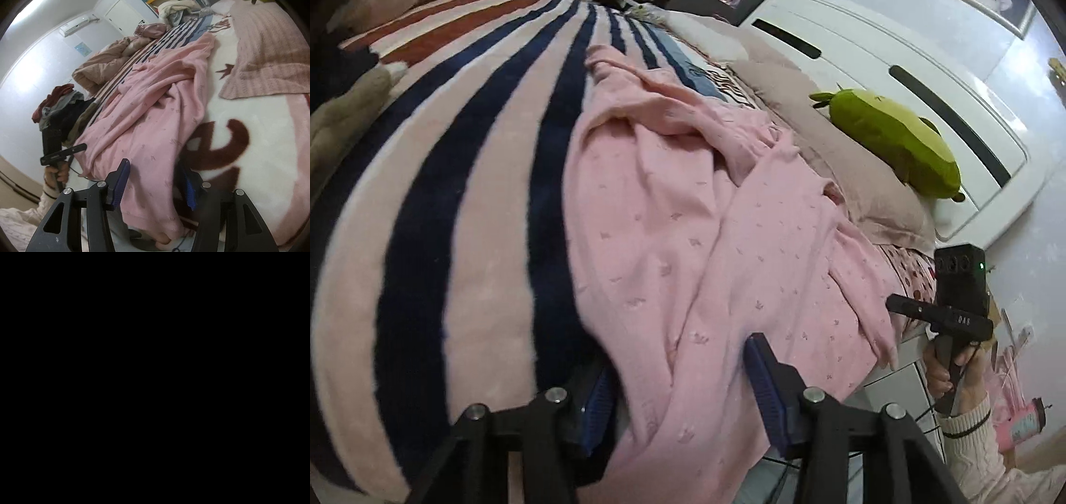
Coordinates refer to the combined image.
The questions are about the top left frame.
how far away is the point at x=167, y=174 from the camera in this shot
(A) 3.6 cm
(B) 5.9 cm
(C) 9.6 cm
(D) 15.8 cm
C

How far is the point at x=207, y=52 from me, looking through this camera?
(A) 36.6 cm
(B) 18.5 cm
B

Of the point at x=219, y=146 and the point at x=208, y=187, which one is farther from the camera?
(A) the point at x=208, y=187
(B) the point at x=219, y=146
B

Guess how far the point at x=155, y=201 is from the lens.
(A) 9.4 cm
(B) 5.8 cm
A

